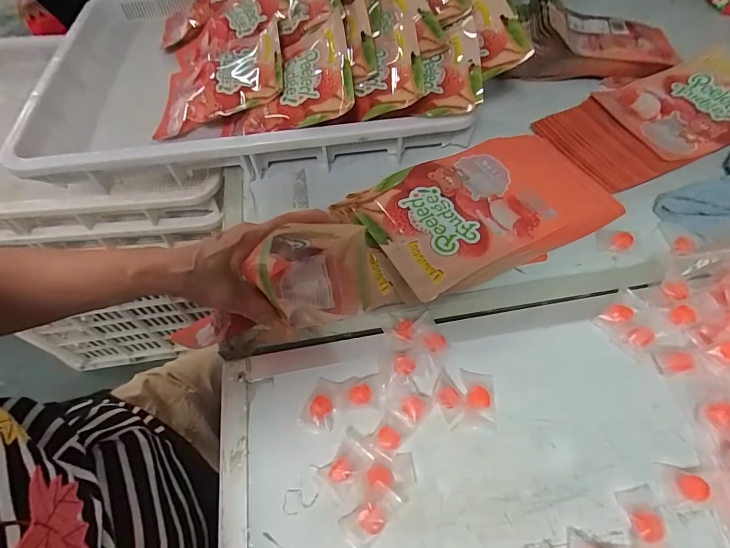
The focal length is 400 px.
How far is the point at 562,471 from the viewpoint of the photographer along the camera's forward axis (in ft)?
1.151

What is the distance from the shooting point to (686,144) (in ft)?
1.744

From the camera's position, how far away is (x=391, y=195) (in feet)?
1.577

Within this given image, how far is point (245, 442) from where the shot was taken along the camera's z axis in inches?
14.59

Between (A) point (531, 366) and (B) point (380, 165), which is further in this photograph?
(B) point (380, 165)

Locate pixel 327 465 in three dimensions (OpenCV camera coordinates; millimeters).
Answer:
(-34, 173, 358)

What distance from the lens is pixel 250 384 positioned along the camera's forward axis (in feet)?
1.316

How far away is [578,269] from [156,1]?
0.875m

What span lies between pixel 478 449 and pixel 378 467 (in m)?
0.093

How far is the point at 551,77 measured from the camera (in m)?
0.658

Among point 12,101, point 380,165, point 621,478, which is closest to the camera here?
point 621,478

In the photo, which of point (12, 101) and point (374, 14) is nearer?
point (374, 14)

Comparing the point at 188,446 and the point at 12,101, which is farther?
the point at 12,101

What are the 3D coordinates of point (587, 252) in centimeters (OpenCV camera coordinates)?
(26.7, -2.6, 47.4)

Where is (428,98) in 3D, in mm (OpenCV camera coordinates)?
(81, -221, 499)

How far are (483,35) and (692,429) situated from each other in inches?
20.66

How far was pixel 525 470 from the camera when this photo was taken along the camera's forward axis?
352mm

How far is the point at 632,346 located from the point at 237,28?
0.691 metres

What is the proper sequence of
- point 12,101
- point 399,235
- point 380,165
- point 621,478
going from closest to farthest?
point 621,478 → point 399,235 → point 380,165 → point 12,101

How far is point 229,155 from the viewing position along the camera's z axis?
510mm

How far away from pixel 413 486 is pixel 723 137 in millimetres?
599

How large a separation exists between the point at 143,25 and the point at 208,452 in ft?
2.635

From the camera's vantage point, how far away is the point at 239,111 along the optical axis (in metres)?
0.535
